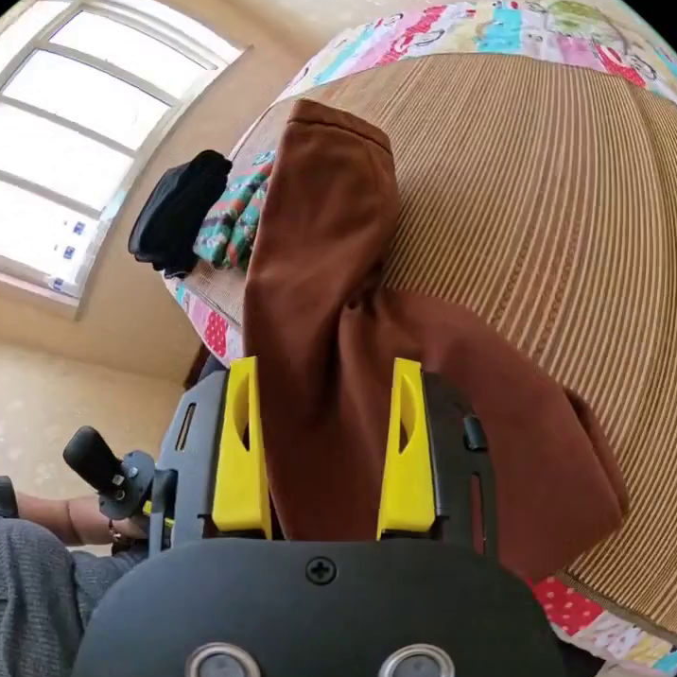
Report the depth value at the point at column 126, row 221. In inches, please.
Roughly 37.3 in.
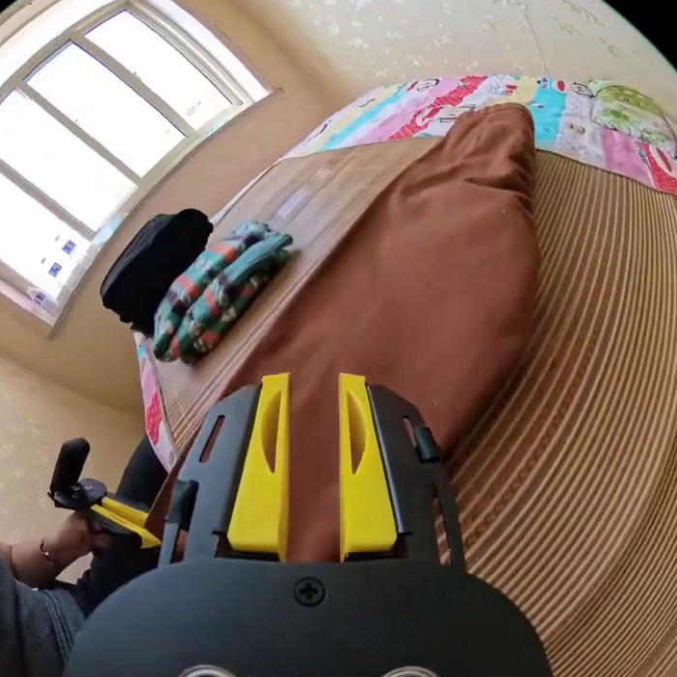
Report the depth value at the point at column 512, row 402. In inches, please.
Roughly 7.2 in.
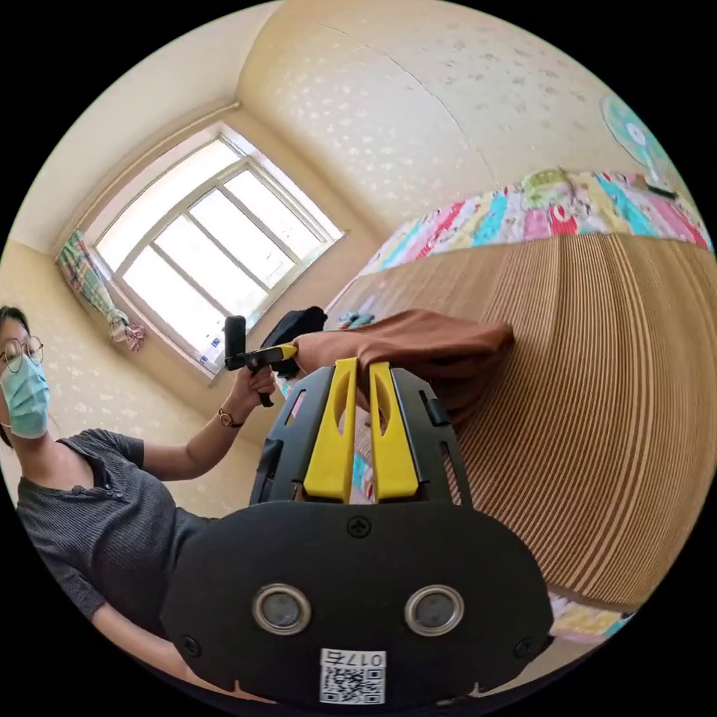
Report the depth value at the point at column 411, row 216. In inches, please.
Roughly 50.9 in.
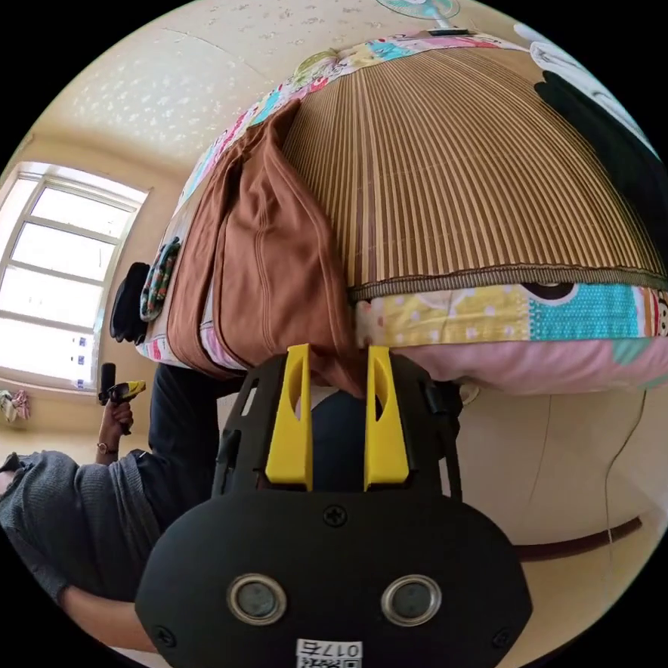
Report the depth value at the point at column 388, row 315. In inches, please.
Roughly 6.7 in.
